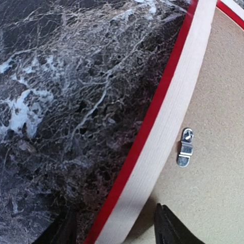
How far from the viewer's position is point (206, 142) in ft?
0.348

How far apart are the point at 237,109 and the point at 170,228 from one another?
0.320 feet

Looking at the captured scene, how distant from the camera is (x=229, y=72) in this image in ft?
0.371

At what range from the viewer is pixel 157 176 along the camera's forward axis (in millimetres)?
88

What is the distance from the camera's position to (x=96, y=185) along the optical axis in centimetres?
10.2

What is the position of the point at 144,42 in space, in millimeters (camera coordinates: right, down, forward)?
(16, -53, 110)

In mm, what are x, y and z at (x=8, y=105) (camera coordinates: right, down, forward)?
(-70, -10, 91)

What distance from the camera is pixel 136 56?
10.8 centimetres

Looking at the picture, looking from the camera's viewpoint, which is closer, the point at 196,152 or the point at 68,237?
the point at 68,237

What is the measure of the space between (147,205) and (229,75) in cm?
10.9

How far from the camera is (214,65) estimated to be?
0.362ft

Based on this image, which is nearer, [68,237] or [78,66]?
[68,237]

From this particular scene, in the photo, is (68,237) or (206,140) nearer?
(68,237)

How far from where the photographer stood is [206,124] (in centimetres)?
10.7

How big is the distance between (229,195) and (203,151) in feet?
0.154

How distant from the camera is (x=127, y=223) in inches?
3.27

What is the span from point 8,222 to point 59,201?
44 millimetres
